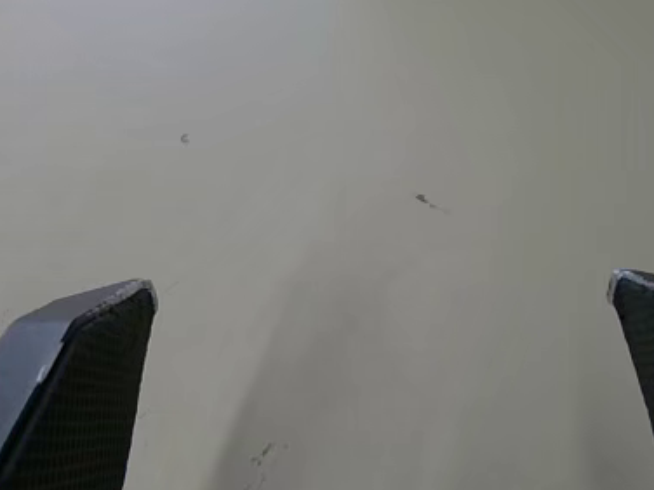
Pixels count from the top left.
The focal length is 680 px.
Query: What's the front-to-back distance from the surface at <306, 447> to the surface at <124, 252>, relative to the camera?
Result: About 0.029 meters.
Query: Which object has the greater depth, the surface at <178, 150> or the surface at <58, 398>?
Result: The surface at <178, 150>.
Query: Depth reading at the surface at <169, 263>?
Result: About 0.156 meters.
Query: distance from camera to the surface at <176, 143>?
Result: About 0.180 meters.
